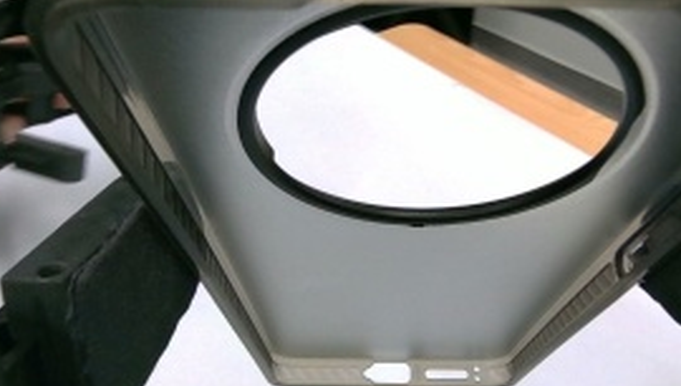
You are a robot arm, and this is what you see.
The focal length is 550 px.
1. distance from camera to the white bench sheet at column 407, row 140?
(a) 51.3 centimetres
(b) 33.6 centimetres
a
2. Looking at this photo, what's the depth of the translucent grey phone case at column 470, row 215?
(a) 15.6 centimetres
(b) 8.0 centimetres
b
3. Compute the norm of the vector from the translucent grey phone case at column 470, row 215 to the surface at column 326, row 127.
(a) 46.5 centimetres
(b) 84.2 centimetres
a
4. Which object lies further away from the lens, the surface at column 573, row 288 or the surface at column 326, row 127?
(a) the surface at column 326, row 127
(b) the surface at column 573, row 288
a
